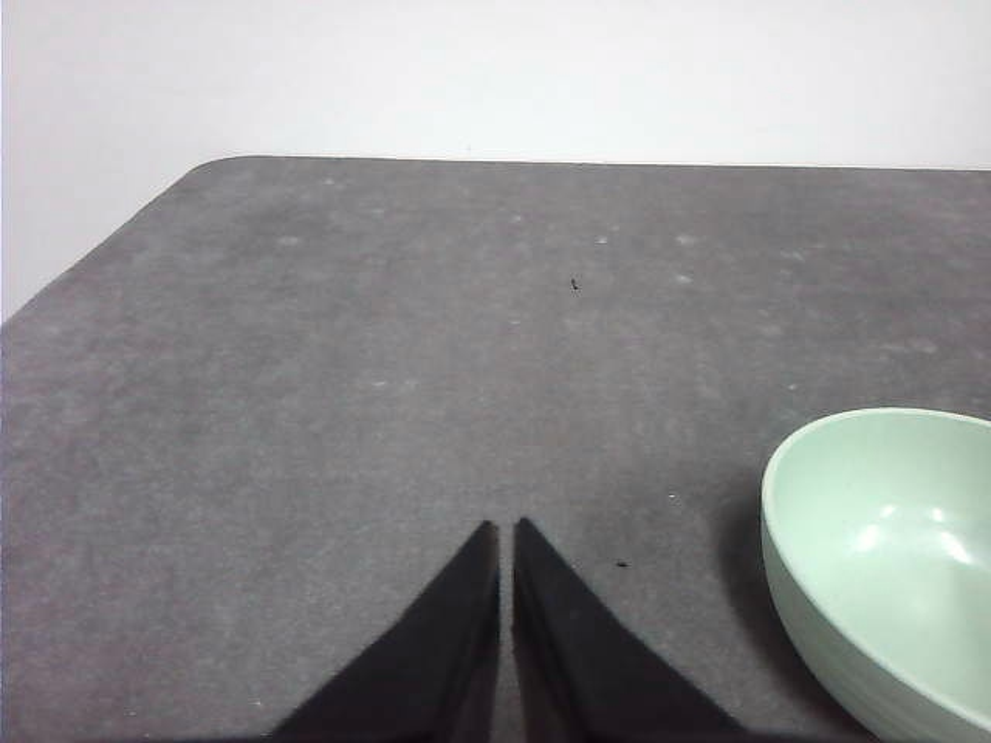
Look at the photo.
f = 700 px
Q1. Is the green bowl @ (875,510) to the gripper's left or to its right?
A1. right

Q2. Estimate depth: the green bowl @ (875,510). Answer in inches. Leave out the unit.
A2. 10.6

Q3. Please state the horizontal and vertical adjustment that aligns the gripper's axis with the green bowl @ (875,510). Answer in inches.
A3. 5.5 to the right / 2.9 down

